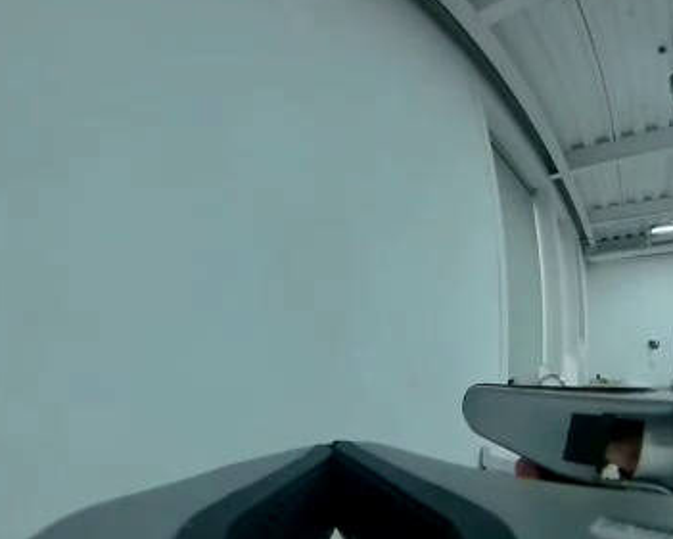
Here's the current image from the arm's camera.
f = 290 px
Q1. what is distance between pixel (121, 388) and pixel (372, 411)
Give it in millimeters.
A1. My estimate is 469 mm.

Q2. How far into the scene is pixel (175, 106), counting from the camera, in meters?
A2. 0.402 m.

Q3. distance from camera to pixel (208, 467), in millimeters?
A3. Maybe 343 mm.

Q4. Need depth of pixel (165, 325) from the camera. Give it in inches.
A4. 13.8 in, roughly.

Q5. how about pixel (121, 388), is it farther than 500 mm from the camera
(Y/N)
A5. N

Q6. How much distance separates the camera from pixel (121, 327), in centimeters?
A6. Depth: 31.5 cm.

